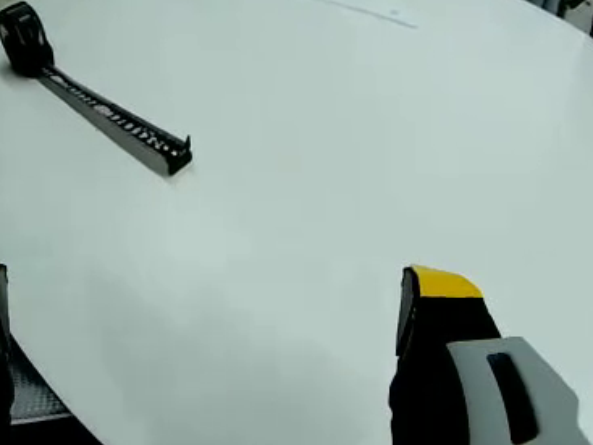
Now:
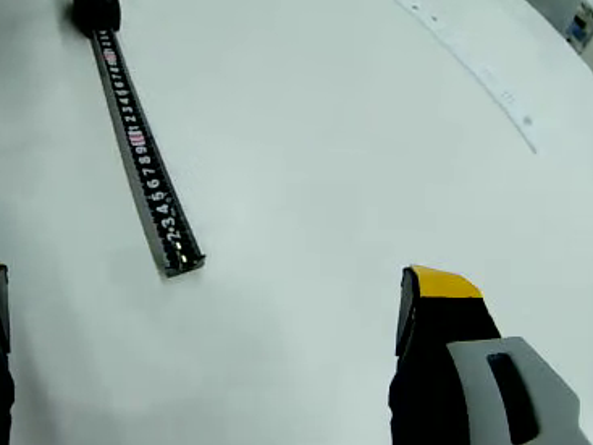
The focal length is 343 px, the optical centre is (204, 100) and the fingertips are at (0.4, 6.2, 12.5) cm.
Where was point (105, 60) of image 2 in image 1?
[55, 82]
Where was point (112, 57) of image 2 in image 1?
[59, 80]
